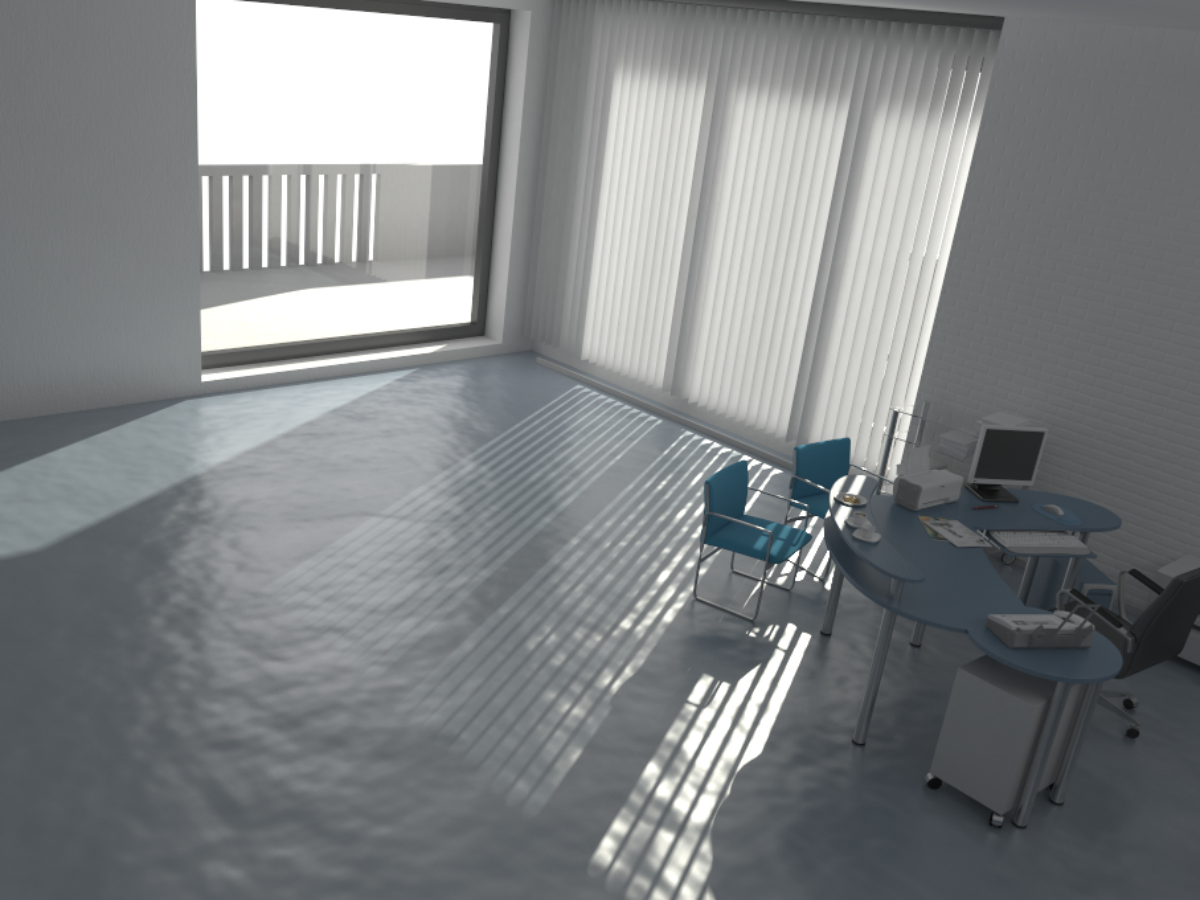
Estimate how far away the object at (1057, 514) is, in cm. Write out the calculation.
Edge pixels: (1032, 506), (1081, 522)
Actual size ~ 27.4 cm
Size in the image = sqrt((1081 - 1032)**2 + (522 - 506)**2) = 52 px
Focal length ~ 1170 px
Distance = focal length * actual size / size in the image = 1170 * 27.4 / 52 = 616.5 cm
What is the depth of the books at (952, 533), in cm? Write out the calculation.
Edge pixels: (922, 518), (986, 547)
Actual size ~ 35.9 cm
Size in the image = sqrt((986 - 922)**2 + (547 - 518)**2) = 70 px
Distance = focal length * actual size / size in the image = 1170 * 35.9 / 70 = 600.0 cm
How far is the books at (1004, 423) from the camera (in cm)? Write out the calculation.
Edge pixels: (979, 422), (1030, 424)
Actual size ~ 30.8 cm
Size in the image = sqrt((1030 - 979)**2 + (424 - 422)**2) = 51 px
Distance = focal length * actual size / size in the image = 1170 * 30.8 / 51 = 706.6 cm
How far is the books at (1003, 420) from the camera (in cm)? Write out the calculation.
Edge pixels: (983, 416), (1031, 422)
Actual size ~ 29.2 cm
Size in the image = sqrt((1031 - 983)**2 + (422 - 416)**2) = 48 px
Distance = focal length * actual size / size in the image = 1170 * 29.2 / 48 = 711.8 cm
